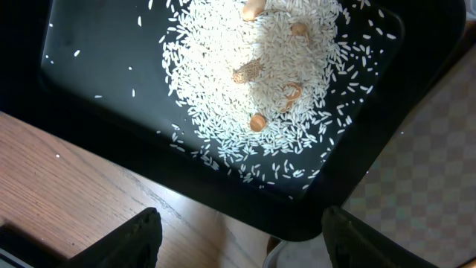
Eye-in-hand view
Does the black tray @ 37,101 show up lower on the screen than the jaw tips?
no

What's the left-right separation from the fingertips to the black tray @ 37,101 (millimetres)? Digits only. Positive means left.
161

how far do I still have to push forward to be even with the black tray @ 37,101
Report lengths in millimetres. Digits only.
111

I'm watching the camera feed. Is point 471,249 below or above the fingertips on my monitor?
below

